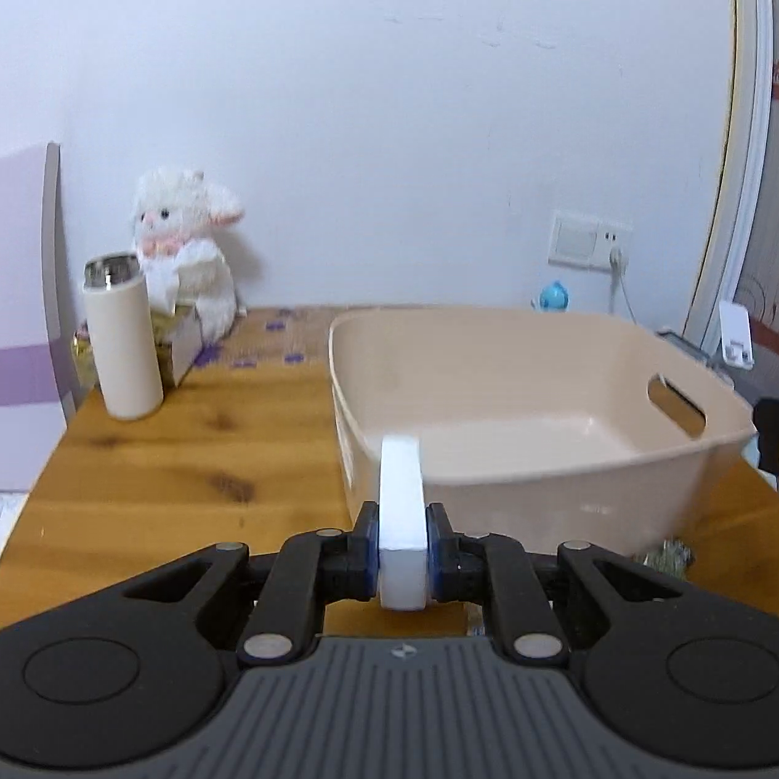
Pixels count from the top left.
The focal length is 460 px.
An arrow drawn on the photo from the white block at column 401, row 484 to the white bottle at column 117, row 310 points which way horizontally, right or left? left
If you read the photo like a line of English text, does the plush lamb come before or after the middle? before
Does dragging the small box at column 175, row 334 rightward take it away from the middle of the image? no
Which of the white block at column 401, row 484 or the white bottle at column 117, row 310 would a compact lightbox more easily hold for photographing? the white block
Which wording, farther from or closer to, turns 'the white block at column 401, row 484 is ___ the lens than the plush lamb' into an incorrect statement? farther from
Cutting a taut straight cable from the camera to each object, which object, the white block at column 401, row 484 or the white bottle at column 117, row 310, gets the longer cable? the white bottle
